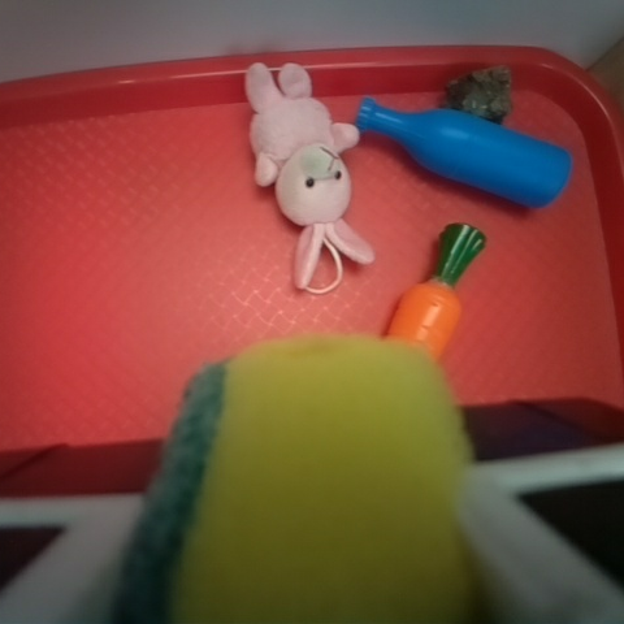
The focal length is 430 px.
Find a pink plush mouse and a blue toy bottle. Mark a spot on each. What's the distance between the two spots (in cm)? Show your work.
Pink plush mouse: pixel (297, 142), depth ≈ 19.1 cm
Blue toy bottle: pixel (488, 156), depth ≈ 19.6 cm
Gap across the image ≈ 8.9 cm
Depth gap = 19.6 - 19.1 = 0.5 cm
Straight-line distance = √(gap across the image² + depth gap²) = √(8.9² + 0.5²) = 8.9 cm
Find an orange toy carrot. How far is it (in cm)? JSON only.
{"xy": [427, 315], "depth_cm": 18.9}
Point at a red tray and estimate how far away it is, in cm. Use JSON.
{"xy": [95, 247], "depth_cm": 21.2}
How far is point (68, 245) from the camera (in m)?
0.212
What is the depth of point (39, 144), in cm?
21.5
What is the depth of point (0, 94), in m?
0.201
